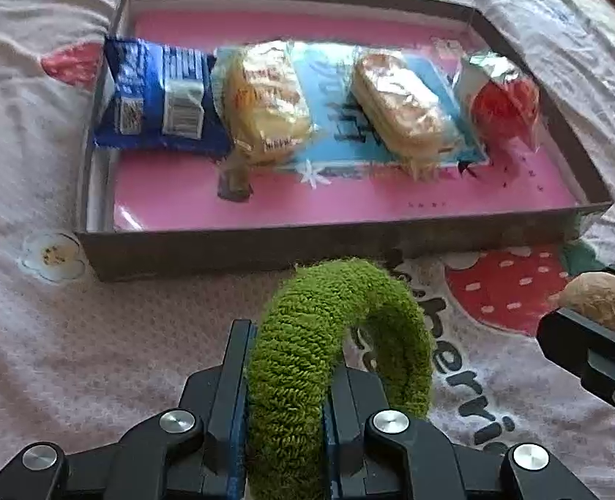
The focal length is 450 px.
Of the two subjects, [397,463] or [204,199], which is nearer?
[397,463]

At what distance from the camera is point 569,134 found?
0.898 feet

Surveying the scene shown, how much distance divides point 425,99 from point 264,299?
0.148 m

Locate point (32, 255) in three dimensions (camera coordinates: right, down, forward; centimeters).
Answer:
(-13.0, 0.4, 18.6)

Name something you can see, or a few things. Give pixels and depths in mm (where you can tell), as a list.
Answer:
- green fuzzy ring (288, 387)
- tray (340, 240): 200 mm

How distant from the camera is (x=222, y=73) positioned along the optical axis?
24.3 centimetres

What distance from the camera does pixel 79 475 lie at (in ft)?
0.224

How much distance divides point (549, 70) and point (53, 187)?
0.431 meters

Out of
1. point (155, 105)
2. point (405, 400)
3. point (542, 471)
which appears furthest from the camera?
point (155, 105)

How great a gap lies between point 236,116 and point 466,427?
0.189 meters

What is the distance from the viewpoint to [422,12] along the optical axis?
1.132 feet

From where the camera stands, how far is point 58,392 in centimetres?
15.6

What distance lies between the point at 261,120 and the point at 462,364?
15.5 cm

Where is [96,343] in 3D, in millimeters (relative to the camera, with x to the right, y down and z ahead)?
(-88, 40, 172)

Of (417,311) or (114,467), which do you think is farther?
(417,311)

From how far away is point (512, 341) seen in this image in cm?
20.9

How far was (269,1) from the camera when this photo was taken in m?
0.315

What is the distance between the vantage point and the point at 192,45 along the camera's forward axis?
285 millimetres
